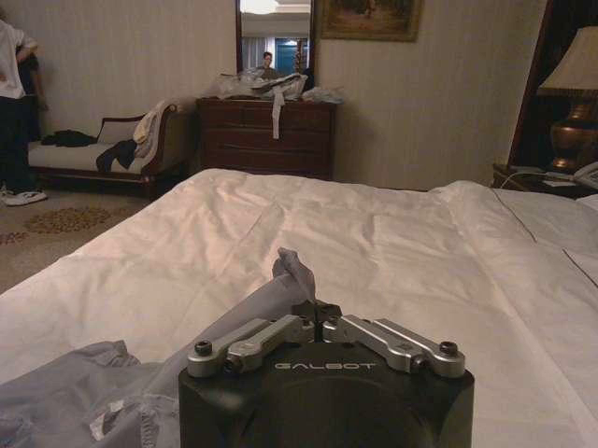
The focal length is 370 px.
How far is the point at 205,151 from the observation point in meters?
3.23

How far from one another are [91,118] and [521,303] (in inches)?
166.67

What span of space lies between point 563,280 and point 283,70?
307.7cm

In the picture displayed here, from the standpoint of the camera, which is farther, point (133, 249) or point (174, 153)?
point (174, 153)

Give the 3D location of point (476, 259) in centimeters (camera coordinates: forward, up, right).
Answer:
(94.4, -8.7, 47.1)

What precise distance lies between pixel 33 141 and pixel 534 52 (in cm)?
479.3

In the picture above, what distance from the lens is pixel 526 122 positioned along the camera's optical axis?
310.7cm

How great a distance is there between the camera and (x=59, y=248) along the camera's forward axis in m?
2.36

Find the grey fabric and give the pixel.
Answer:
(294, 271)

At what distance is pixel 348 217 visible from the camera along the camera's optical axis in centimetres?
123.2

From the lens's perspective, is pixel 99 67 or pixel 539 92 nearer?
pixel 539 92

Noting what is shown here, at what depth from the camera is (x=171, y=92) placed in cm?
358.5

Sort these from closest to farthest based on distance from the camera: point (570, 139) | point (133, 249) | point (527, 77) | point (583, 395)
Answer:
point (583, 395)
point (133, 249)
point (570, 139)
point (527, 77)

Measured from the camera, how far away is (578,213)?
47.57 inches

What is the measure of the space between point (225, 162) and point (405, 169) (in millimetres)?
1722

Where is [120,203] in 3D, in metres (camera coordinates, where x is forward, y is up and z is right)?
(3.214, 0.200, -1.540)

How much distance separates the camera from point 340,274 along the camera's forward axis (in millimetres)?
858

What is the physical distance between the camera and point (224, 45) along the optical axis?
336.5 cm
